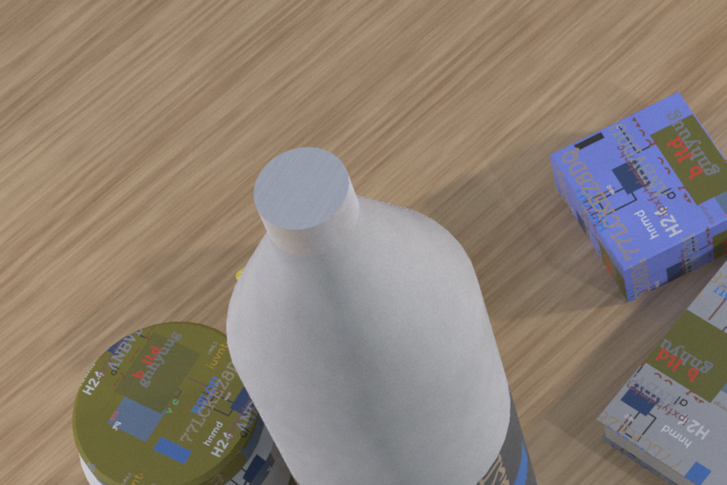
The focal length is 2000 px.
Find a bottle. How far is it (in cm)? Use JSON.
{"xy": [369, 339], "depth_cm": 64.0}
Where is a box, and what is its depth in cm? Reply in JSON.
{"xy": [648, 195], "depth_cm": 91.7}
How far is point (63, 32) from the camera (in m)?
1.077
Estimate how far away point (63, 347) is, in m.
0.973
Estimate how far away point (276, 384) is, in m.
0.658
